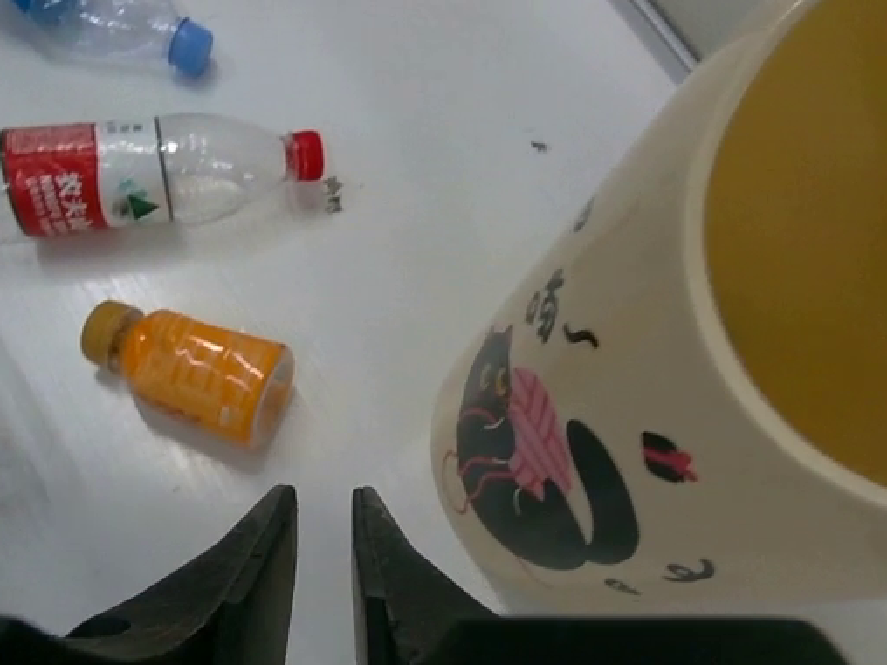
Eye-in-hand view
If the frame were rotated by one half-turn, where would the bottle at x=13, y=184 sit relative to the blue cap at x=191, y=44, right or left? right
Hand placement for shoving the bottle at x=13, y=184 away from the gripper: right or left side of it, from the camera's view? right
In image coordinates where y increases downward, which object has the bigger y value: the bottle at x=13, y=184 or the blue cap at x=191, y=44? the bottle
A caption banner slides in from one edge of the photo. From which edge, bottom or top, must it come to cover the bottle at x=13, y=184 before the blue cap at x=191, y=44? bottom
